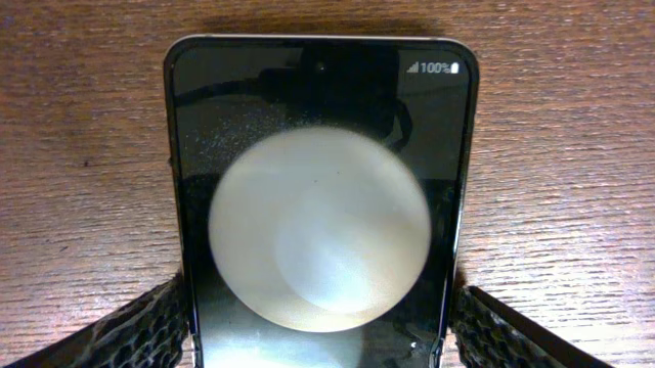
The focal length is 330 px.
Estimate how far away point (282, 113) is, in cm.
7.8
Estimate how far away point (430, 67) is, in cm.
7.5
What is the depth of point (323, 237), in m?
0.083
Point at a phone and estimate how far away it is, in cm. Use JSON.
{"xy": [256, 86], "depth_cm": 7.6}
